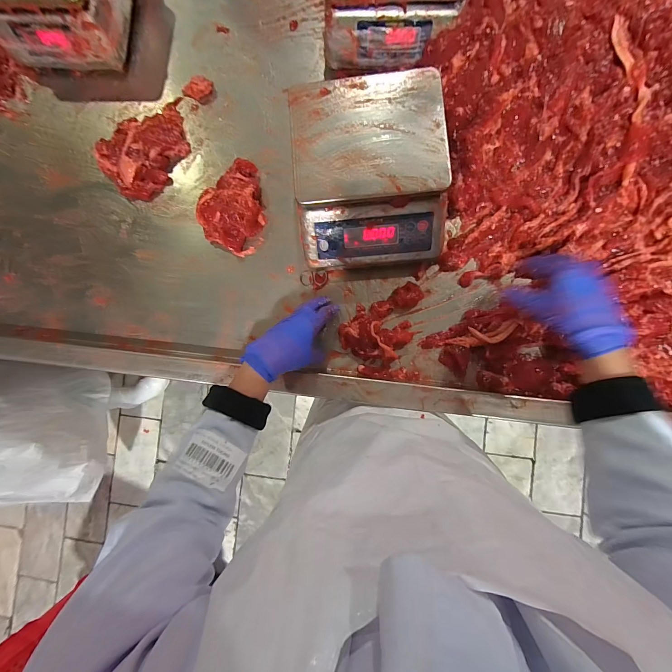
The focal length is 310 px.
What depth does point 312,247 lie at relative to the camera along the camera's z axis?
507 millimetres

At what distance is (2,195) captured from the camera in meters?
0.61

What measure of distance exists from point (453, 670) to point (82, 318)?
0.72 metres

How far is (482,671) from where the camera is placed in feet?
0.40

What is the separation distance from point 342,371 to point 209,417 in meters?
0.24

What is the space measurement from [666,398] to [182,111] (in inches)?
37.72

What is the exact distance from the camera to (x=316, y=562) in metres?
0.17

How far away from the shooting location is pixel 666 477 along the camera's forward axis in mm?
292

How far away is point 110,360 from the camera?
22.05 inches

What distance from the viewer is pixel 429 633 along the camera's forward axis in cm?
11.9

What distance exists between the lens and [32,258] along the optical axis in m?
0.60

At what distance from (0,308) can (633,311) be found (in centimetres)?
109.6

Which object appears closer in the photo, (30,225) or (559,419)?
(559,419)

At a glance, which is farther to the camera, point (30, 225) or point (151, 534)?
point (30, 225)

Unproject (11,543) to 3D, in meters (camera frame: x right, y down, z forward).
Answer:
(-1.532, 0.979, 1.474)

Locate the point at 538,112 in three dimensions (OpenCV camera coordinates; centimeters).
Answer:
(31.0, -34.2, 47.9)

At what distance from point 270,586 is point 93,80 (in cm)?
89.7

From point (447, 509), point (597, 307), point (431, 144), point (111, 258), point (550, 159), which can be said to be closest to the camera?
point (447, 509)

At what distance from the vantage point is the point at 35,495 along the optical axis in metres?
1.04

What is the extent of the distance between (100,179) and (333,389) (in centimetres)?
60.0

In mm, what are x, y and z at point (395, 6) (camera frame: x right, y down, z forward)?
(92, -513, 486)

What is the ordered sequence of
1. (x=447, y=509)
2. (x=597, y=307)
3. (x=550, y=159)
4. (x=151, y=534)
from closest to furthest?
(x=447, y=509) < (x=151, y=534) < (x=597, y=307) < (x=550, y=159)

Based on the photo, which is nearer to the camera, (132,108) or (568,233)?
(568,233)
